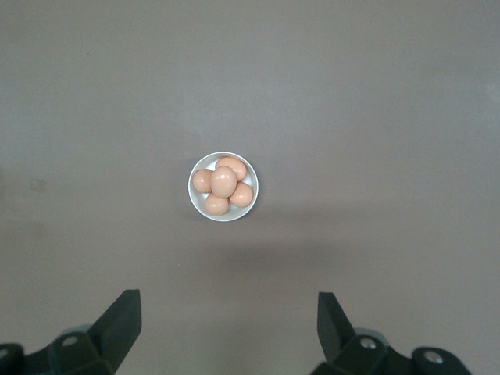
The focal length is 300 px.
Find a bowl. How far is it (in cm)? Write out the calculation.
Location: (197, 201)
Edge pixels: (187, 186), (258, 186)
Apparent span = 258 - 187 = 71 px
True span ≈ 12.2 cm
Depth = focal length × true span / apparent span = 300 × 12.2 / 71 = 51.5 cm
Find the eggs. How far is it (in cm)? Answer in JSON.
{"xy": [224, 187], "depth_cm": 50.5}
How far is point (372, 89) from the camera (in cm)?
53.7
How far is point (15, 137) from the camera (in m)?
0.55
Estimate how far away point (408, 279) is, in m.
0.58
